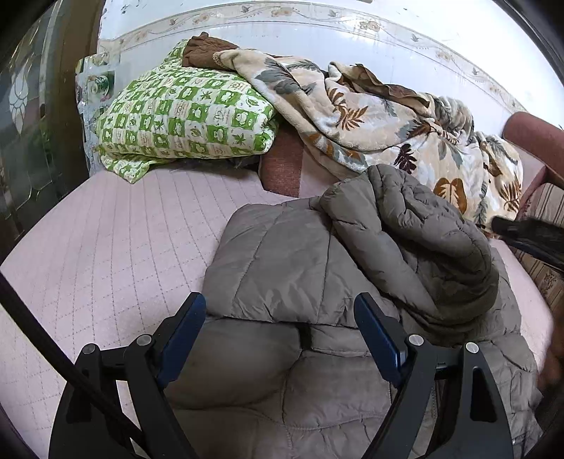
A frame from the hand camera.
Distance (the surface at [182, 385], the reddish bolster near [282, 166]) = 45cm
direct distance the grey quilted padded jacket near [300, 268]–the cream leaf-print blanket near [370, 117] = 44cm
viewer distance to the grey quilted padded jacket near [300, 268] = 19cm
